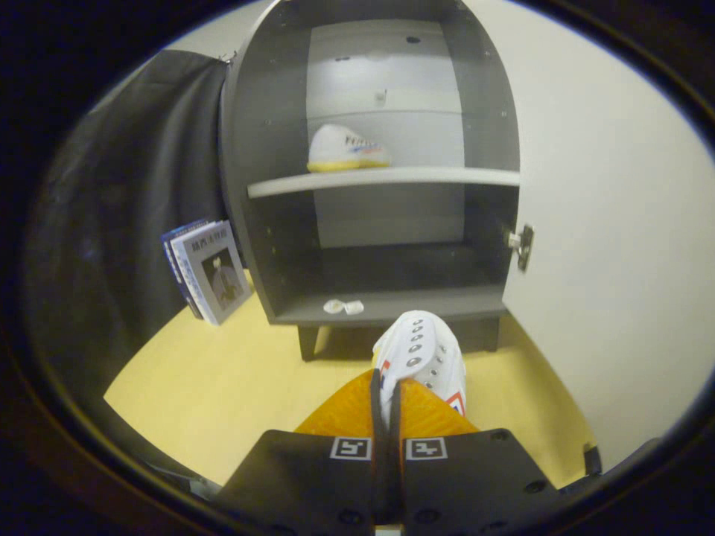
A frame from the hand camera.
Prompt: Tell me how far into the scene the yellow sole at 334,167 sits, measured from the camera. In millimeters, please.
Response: 270 mm, roughly.

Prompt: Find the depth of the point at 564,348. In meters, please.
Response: Maybe 0.159 m.

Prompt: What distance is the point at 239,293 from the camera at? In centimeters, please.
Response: 61.1 cm, roughly.

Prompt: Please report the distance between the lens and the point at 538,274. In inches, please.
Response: Roughly 8.4 in.

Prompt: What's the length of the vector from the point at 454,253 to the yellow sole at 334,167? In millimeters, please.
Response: My estimate is 322 mm.

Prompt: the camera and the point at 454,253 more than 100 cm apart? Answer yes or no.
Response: no

